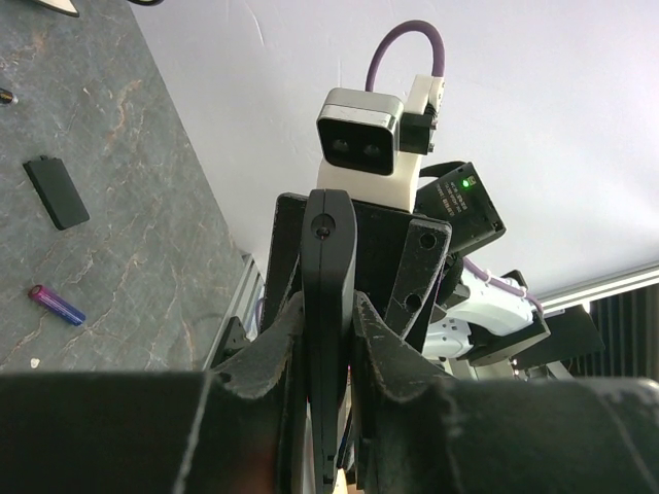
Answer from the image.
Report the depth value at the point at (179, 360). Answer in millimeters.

about 438mm

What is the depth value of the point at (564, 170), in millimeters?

about 747mm

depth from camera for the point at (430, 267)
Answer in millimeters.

about 206mm

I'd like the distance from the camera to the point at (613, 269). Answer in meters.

about 0.837m

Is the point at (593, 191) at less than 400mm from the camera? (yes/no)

no

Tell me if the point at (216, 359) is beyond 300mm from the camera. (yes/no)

yes

